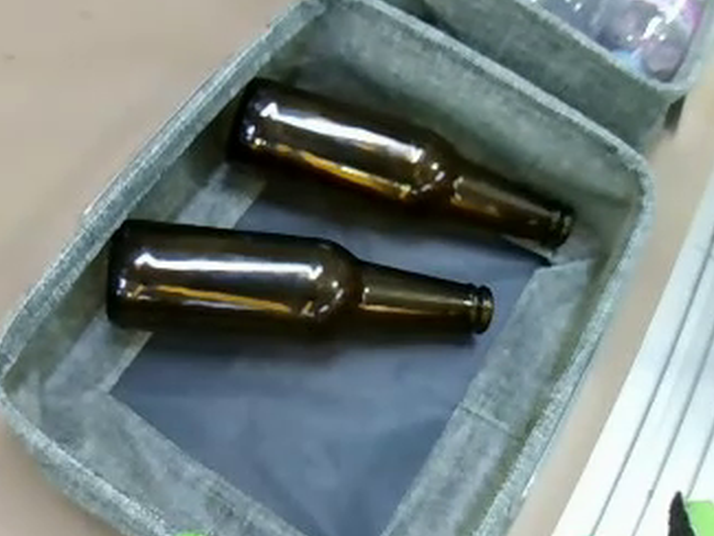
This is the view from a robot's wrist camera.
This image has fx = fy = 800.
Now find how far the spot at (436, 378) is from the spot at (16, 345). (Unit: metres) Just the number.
0.211

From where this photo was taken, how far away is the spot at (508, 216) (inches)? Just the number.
17.1

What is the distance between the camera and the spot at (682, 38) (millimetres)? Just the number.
499

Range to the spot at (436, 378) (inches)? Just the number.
16.3

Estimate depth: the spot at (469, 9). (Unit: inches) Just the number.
17.6

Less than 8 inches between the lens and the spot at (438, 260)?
No.

